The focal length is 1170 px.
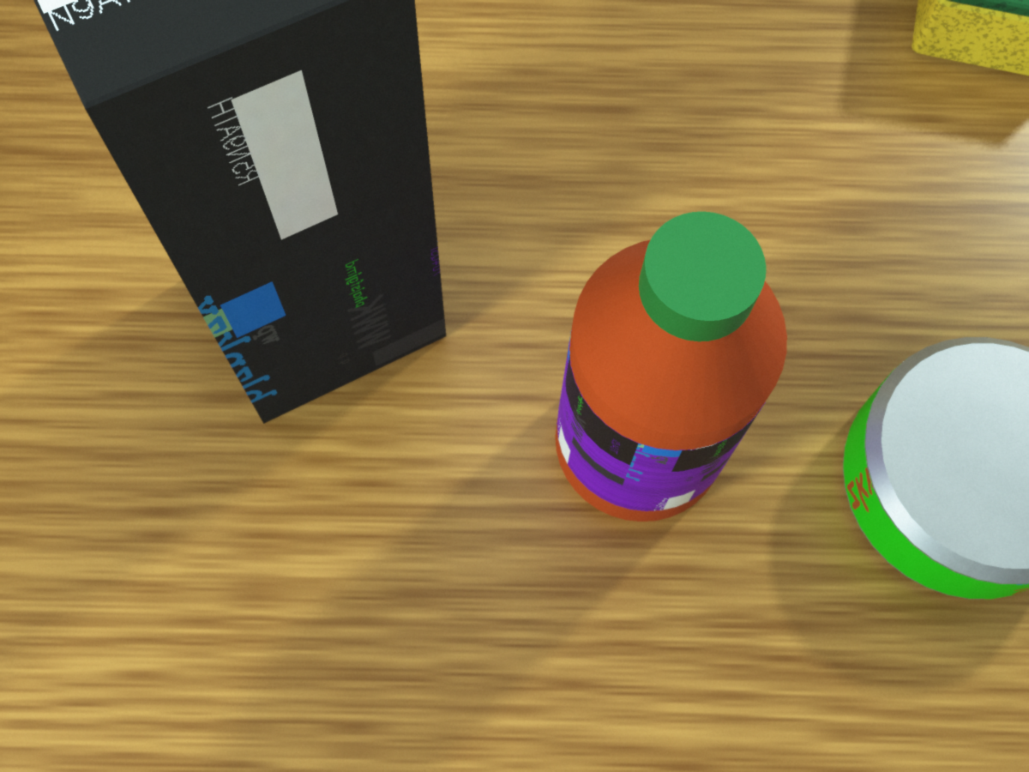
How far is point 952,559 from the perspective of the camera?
0.37 meters

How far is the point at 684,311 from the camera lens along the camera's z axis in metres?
0.28

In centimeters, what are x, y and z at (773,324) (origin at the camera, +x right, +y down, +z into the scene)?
(7.1, -1.7, 32.0)

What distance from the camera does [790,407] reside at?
42.5 centimetres

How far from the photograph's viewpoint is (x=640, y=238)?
0.45 meters

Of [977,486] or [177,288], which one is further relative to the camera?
[177,288]

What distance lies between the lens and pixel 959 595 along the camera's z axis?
0.40 meters

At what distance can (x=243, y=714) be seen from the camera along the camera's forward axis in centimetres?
38.4

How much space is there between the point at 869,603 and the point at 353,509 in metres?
0.18

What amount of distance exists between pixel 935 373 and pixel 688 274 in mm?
145

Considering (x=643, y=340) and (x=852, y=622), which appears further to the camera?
(x=852, y=622)

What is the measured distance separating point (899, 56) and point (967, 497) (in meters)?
0.20

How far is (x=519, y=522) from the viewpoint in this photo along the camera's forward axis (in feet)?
1.34

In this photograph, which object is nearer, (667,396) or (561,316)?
(667,396)

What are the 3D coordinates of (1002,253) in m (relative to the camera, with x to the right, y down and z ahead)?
(0.186, -0.051, 0.448)

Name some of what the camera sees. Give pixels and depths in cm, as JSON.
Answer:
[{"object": "bottle", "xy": [667, 367], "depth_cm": 30.6}]

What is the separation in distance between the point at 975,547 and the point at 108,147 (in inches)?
11.09

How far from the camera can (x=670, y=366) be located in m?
0.30
